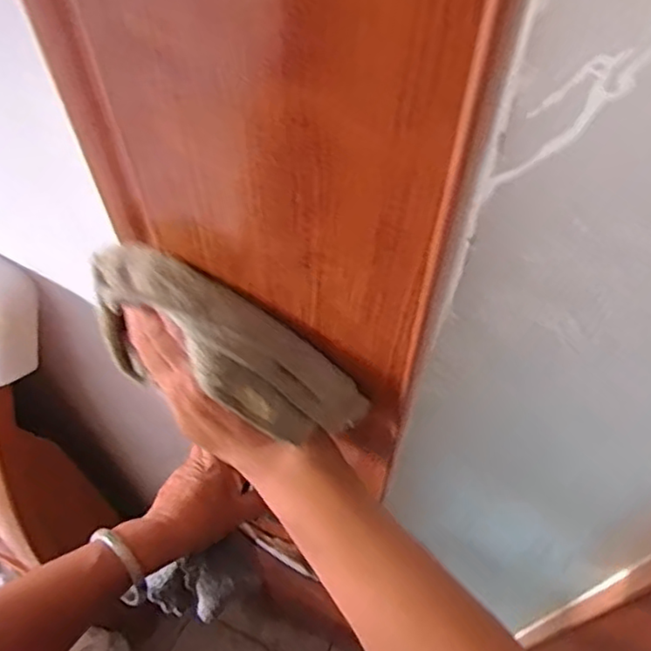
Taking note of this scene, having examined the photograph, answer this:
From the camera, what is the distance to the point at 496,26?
7.53 inches

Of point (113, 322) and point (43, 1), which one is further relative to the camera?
point (113, 322)

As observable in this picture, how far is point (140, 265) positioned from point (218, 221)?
2.84 inches

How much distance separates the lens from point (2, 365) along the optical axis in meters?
0.59

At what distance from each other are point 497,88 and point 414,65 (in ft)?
0.09

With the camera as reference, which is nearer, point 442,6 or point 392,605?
point 442,6

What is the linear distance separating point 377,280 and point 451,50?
0.426 feet

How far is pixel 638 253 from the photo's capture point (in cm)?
26.4

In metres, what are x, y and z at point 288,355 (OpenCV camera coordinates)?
(-0.022, 0.017, 0.378)

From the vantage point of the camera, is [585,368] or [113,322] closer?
[585,368]

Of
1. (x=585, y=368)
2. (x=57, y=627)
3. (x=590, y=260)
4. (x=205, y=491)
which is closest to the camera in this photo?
(x=590, y=260)

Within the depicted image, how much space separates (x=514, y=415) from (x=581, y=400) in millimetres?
57

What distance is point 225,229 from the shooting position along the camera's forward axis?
1.099ft

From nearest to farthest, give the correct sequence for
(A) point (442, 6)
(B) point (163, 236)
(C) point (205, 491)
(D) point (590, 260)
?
(A) point (442, 6) < (D) point (590, 260) < (B) point (163, 236) < (C) point (205, 491)

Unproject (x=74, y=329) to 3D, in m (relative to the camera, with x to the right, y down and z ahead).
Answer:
(-0.253, 0.004, 0.656)

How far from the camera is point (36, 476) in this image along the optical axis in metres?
0.75

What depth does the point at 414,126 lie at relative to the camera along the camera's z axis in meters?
0.23

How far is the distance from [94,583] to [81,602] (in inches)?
0.61

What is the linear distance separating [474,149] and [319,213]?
0.09 meters

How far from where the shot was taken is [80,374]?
69.0cm

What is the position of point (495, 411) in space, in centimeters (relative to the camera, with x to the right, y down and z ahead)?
(10.6, 5.4, 40.6)

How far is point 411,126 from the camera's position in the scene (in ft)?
0.77

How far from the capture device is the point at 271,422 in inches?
15.03
